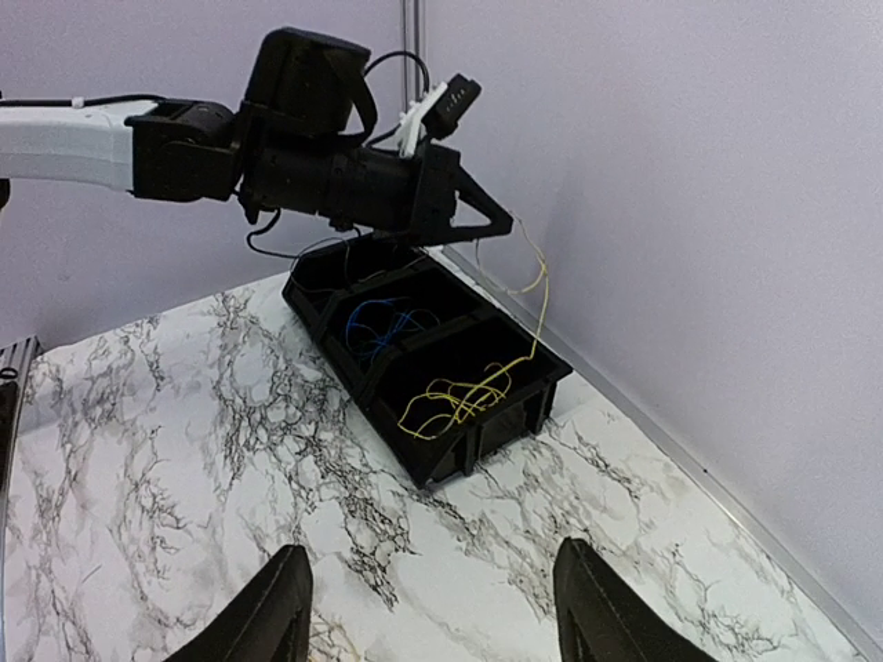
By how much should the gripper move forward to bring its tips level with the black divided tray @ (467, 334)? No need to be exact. about 0.39 m
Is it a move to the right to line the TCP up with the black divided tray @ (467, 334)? yes
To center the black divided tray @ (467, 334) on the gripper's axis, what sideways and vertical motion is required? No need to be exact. right by 0.04 m, down by 0.14 m
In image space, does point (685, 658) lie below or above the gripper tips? below
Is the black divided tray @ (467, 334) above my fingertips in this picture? yes
